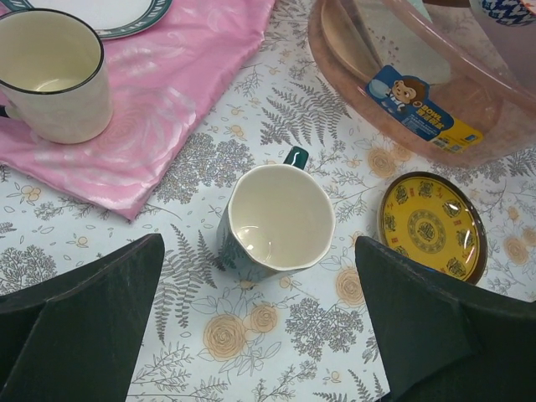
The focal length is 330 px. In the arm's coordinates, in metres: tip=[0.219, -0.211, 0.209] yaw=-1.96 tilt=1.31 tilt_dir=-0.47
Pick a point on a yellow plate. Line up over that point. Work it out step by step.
Yellow plate: at (429, 222)
Going straight down, the gripper lands at: (202, 299)
Offset right in the image ≈ 0.268 m
Offset up in the image ≈ 0.100 m
Image right, in the arm's axes = (cos(yaw), sin(yaw)) = (cos(-1.96), sin(-1.96)) = (-0.379, -0.925)
Image up, in the arm's axes = (-sin(yaw), cos(yaw)) = (0.925, -0.379)
Move = offset right × image right + offset up × image up = 0.268 × (-0.379, -0.925) + 0.100 × (0.925, -0.379) = (-0.009, -0.286) m
Target = tip + move = (0.219, -0.211) + (-0.009, -0.286) = (0.210, -0.497) m
Length of the move = √((-0.009)² + (-0.286)²) = 0.286 m
Lined up before the move (within 0.02 m)? 0.286 ≥ 0.02, so no
